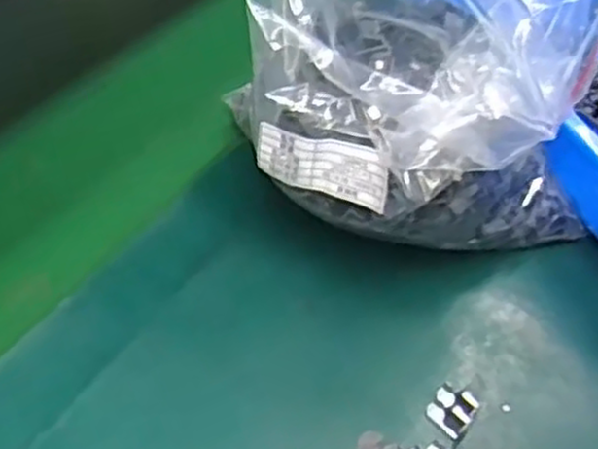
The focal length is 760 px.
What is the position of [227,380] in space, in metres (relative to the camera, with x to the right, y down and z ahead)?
(-0.036, 0.077, 0.399)

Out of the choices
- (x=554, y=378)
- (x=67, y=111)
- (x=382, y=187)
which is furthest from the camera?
(x=67, y=111)

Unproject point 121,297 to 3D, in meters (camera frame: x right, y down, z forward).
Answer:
(-0.095, 0.038, 0.417)

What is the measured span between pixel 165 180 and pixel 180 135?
1.56 inches

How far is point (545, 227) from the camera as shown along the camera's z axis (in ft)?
1.499

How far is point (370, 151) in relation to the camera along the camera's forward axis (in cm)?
37.0

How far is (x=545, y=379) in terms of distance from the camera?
0.413 m

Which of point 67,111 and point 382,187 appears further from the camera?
point 67,111

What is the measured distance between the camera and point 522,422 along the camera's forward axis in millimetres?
397

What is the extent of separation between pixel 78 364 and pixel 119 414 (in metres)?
0.034

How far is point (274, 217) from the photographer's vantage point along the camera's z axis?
17.77 inches

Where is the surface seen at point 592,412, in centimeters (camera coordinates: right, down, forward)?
(15.1, 9.5, 40.5)

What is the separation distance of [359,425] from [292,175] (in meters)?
0.127

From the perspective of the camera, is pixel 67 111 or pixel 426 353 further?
pixel 67 111

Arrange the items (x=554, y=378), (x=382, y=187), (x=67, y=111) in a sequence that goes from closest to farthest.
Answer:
1. (x=382, y=187)
2. (x=554, y=378)
3. (x=67, y=111)

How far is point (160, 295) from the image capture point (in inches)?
16.55

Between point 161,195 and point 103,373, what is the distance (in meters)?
0.120

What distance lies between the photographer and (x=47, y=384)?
15.35 inches

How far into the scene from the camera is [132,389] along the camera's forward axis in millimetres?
393

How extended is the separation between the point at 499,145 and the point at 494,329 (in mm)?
113

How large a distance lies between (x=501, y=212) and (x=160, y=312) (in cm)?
19.6

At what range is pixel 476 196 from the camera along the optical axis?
40.6cm

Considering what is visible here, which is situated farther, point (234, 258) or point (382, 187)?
point (234, 258)
